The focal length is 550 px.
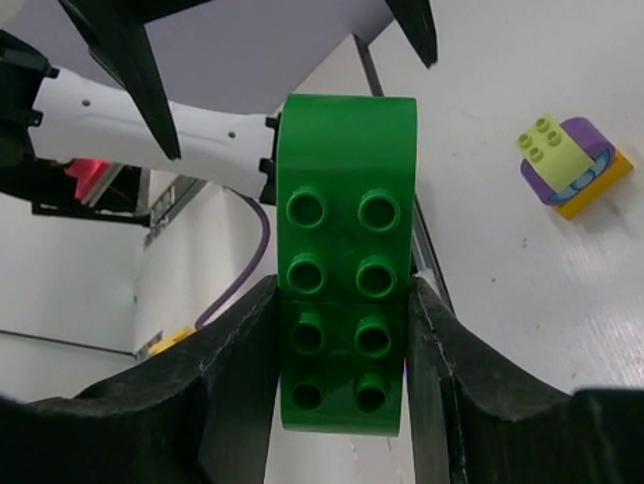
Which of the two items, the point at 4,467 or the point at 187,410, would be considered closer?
the point at 4,467

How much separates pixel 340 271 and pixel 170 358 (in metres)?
0.048

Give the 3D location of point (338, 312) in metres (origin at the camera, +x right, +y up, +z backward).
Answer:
(0.004, -0.016, -0.131)

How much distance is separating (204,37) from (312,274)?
70.1cm

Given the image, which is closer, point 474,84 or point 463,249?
point 463,249

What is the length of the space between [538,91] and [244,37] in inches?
17.05

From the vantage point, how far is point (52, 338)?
2176mm

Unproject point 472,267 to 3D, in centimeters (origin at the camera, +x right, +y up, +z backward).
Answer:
(13.3, -2.2, -48.1)

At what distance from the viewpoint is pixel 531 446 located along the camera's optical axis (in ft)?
0.144

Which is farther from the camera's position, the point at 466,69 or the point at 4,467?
the point at 466,69

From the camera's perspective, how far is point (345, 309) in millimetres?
131

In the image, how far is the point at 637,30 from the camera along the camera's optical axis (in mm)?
420

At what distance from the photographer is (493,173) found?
1.619 feet

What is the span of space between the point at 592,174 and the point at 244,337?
0.357 metres

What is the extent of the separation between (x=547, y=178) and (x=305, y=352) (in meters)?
0.289

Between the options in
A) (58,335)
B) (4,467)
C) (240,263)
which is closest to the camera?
(4,467)

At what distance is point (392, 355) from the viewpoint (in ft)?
0.434

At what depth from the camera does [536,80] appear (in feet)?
1.596

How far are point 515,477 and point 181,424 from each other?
0.040 meters

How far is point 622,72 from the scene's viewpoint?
420 mm

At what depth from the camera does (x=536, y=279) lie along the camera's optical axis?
427 mm

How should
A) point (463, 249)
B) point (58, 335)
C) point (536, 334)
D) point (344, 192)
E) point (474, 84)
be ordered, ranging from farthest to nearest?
point (58, 335)
point (474, 84)
point (463, 249)
point (536, 334)
point (344, 192)

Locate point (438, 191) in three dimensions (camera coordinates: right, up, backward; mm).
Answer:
(116, 50, -541)
